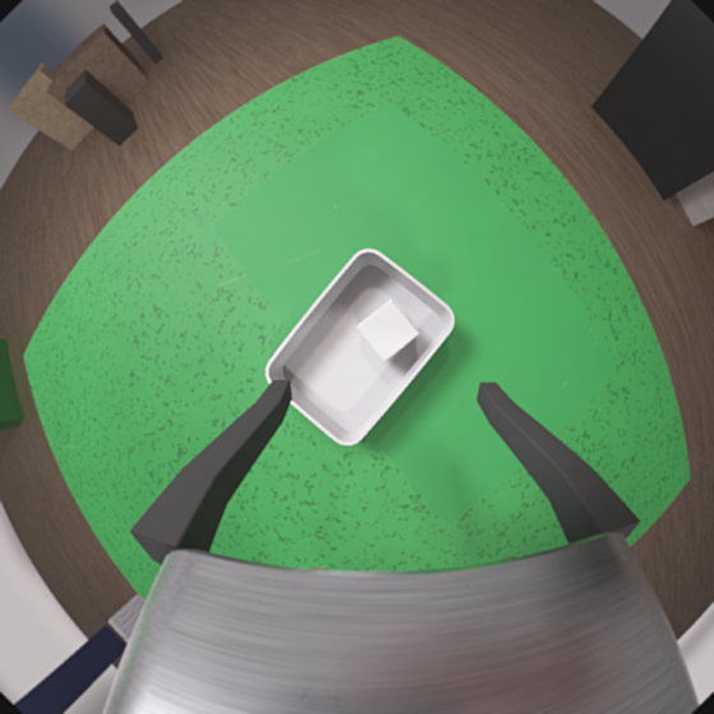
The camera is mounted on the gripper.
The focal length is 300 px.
Depth estimate for pixel x=483, y=98, please. Answer in cm. Spell it out. Twenty-three centimetres.
How far away from the viewer does the tray at pixel x=344, y=358 sit? Answer in cm. Spell it out. Twenty-four centimetres.
What's the depth to the cube at pixel x=388, y=330? Answer in cm. Spell it out. Twenty-one centimetres.
closest to cam between pixel x=195, y=418 and pixel x=659, y=202? Pixel x=195, y=418.
